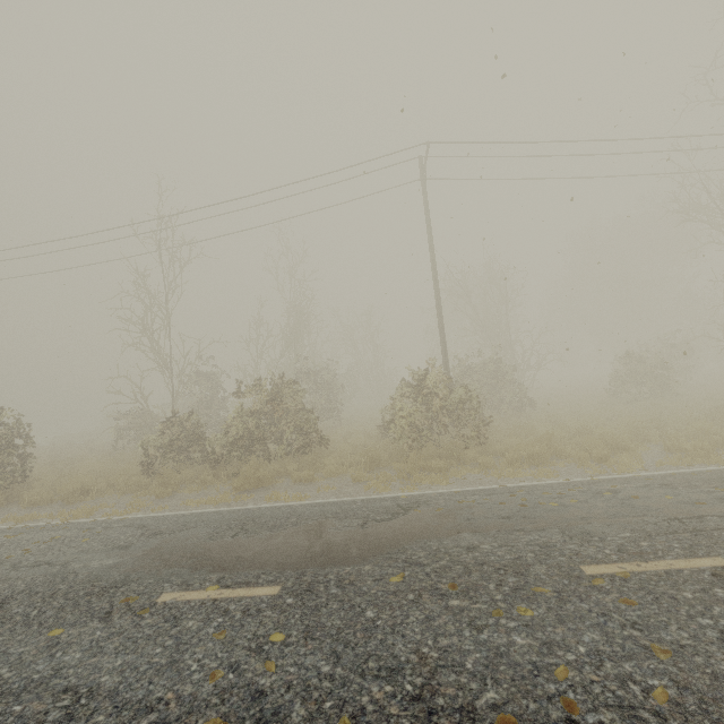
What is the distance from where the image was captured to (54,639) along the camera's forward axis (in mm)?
3832

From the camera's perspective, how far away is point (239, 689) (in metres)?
2.94

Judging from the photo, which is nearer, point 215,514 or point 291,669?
point 291,669

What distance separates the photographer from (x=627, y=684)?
2609 millimetres

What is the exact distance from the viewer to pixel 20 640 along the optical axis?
388cm

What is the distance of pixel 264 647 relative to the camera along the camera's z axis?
338cm

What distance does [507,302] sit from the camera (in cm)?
2553

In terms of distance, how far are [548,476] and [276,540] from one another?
616 centimetres

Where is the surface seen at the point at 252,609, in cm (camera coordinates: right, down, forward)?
(-120, 272, 399)

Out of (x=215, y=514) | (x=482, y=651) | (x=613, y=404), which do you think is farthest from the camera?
(x=613, y=404)

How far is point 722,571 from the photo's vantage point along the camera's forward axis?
12.3 ft

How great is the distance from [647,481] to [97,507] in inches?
506

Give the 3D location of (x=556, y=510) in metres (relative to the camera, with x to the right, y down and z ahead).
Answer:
(3.12, 2.39, 5.82)

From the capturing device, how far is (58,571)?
5.49 meters

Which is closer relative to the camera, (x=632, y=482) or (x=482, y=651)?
(x=482, y=651)

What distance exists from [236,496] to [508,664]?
7676 millimetres

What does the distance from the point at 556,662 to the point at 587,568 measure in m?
1.56

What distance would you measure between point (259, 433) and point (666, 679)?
11.2 metres

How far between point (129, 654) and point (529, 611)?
3.86 m

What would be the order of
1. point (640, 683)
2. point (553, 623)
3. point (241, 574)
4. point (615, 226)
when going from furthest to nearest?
point (615, 226), point (241, 574), point (553, 623), point (640, 683)

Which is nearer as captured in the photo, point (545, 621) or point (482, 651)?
point (482, 651)

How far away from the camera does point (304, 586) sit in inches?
170

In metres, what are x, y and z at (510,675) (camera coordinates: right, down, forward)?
(1.15, 2.42, 2.79)
